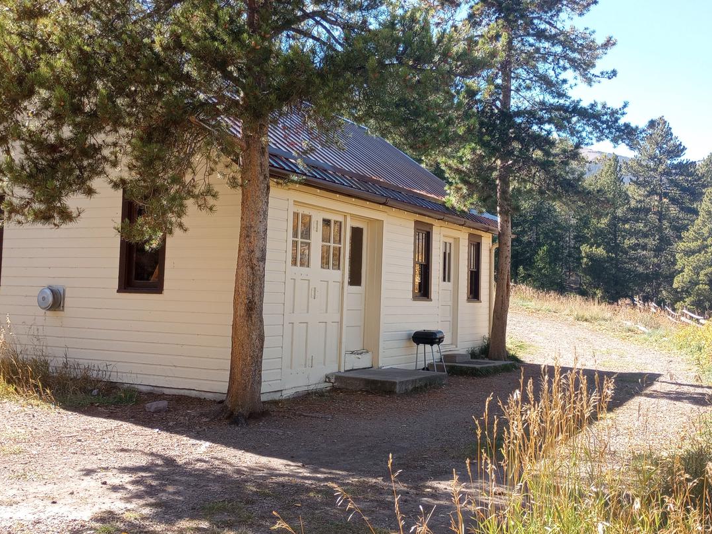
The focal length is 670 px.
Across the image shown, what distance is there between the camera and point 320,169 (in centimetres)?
985

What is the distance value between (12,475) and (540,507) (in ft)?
13.7

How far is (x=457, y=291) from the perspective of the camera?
14004mm

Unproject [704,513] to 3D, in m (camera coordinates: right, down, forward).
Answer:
(1.73, 1.23, 3.25)

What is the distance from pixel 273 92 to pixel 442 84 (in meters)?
1.82

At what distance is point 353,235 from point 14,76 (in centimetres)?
586

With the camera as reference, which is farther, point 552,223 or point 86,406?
point 552,223

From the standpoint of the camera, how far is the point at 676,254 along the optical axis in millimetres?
44840

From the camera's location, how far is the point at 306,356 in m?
9.49

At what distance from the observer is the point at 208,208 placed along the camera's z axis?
761 cm

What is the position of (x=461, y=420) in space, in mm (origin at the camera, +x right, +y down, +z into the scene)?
(1291, 1887, 8122)

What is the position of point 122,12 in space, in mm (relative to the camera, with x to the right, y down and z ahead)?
(-2308, -2529, 6728)

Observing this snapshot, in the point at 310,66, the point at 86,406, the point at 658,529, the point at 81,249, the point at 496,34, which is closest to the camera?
the point at 658,529

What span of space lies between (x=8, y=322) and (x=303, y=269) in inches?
187

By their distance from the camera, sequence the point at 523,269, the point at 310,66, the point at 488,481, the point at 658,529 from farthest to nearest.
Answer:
1. the point at 523,269
2. the point at 310,66
3. the point at 488,481
4. the point at 658,529

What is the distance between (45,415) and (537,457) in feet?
19.6

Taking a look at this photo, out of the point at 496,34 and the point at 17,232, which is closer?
the point at 17,232

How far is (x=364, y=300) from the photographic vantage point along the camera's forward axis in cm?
1110

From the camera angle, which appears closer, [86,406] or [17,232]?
[86,406]

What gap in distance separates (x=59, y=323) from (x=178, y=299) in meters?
2.27

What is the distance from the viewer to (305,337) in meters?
9.48

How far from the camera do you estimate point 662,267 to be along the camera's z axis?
4571 cm

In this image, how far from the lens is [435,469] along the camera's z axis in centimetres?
576
